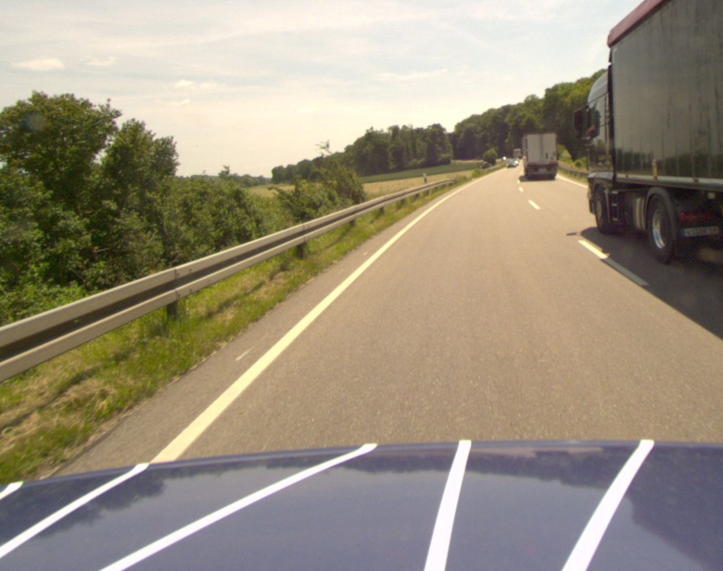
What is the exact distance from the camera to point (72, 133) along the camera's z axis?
12542 mm

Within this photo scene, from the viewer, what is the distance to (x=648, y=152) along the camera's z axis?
25.4 feet

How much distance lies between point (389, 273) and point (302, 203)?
650 inches

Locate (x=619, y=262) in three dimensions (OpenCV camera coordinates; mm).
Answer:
(4261, -305, 8374)

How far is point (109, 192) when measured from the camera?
1305cm

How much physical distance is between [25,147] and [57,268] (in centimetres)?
238

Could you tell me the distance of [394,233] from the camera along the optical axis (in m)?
13.8

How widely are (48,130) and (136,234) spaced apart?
8.74ft

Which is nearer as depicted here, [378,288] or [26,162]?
[378,288]

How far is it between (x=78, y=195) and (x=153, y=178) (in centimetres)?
227

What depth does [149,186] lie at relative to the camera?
14.8 m

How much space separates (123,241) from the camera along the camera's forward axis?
14.6 m

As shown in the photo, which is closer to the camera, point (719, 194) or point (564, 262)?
point (719, 194)

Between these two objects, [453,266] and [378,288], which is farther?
[453,266]

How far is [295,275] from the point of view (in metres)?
8.74

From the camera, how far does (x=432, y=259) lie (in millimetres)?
9820

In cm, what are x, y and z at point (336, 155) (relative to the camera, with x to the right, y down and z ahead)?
(-121, -677, 2816)

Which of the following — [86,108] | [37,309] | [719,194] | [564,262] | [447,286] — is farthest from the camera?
[86,108]

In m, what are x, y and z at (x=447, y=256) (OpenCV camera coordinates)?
(1.65, -0.51, 9.98)

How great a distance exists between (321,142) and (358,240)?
16793 millimetres

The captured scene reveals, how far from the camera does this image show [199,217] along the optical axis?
15.5m

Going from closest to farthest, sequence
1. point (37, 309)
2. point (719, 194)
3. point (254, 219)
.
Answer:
point (719, 194) → point (37, 309) → point (254, 219)

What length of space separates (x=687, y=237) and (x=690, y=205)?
1.30m
